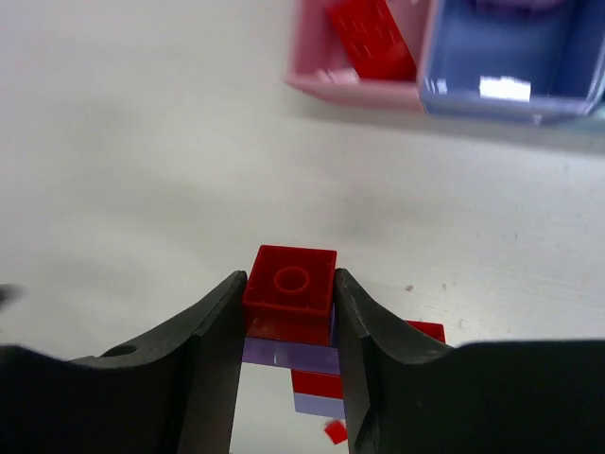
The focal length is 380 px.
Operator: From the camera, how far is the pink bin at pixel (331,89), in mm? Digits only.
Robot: 204
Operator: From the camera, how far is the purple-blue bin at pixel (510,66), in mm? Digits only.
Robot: 225
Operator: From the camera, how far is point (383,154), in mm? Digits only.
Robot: 264
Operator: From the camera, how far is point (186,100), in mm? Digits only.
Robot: 312
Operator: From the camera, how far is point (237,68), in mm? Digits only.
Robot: 291
